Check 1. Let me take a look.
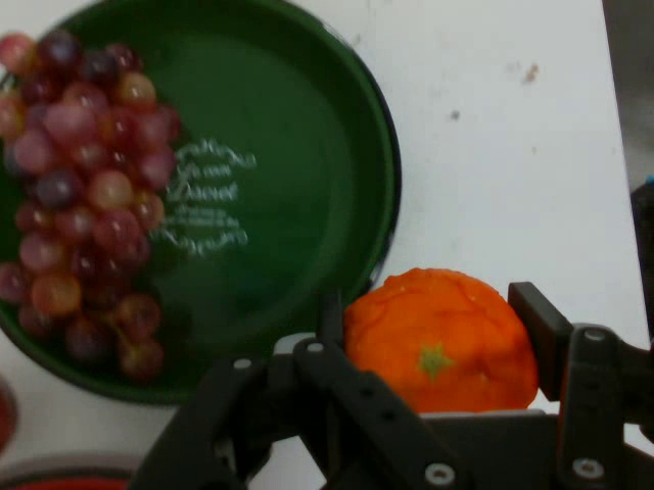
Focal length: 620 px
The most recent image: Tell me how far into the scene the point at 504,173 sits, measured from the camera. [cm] 33.7
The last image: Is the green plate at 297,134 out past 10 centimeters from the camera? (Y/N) Y
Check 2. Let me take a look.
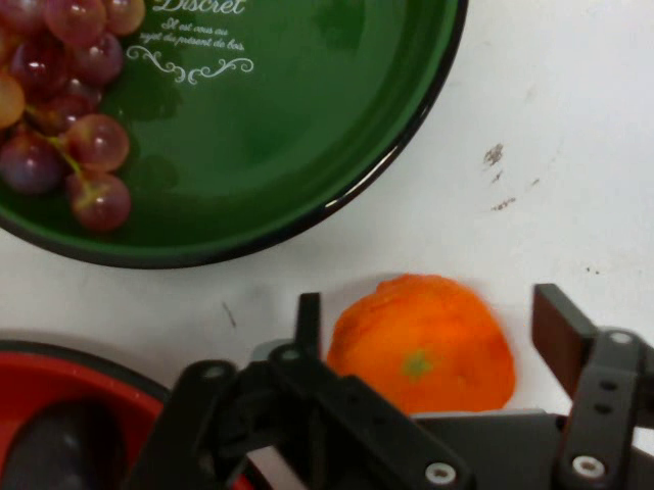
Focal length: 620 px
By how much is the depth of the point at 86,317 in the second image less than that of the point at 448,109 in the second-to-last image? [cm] 9.6
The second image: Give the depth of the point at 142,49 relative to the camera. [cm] 25.9
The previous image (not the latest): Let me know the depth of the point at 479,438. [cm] 11.2
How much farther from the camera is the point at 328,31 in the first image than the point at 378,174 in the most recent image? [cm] 10.2
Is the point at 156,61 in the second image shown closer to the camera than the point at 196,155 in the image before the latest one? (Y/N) Y
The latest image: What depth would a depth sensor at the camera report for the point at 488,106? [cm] 24.8
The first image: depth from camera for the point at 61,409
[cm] 32.9
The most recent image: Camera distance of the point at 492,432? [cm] 11.4
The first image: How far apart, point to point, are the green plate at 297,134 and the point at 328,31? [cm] 5.6
